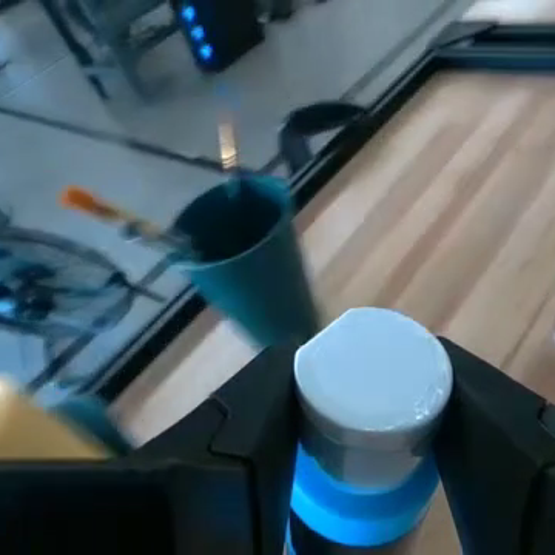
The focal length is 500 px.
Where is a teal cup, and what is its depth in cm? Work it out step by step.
Position in the image: (244, 269)
Edge pixels: (190, 279), (300, 253)
Apparent span = sqrt((300 - 190)^2 + (279 - 253)^2) = 113 px
Physical span: about 6.6 cm
Distance = focal length * physical span / apparent span = 500 * 6.6 / 113 = 29.2 cm
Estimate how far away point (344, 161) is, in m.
0.497
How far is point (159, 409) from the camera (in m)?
0.353
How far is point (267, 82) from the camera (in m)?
2.948
